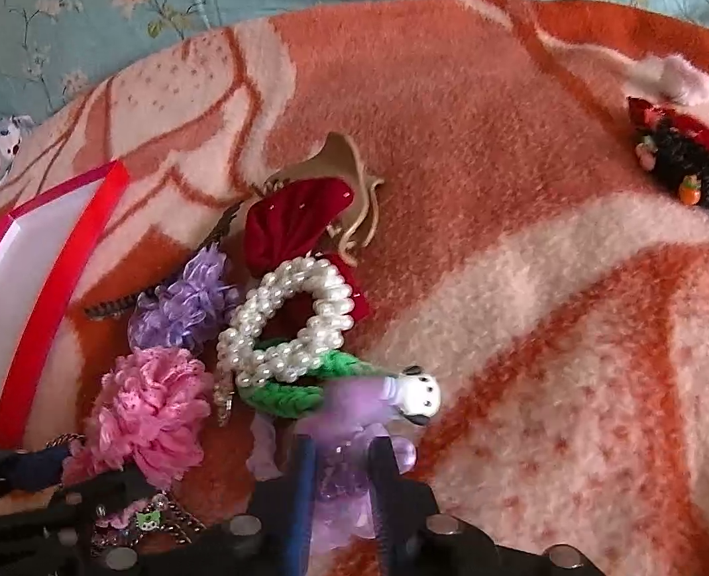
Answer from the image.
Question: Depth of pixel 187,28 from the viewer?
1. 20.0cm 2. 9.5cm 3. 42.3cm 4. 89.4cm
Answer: 3

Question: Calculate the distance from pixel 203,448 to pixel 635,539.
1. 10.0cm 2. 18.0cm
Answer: 2

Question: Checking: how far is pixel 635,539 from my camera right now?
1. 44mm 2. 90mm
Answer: 2

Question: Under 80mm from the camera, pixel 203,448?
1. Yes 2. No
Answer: 2

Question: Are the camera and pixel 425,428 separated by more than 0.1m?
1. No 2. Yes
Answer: 2

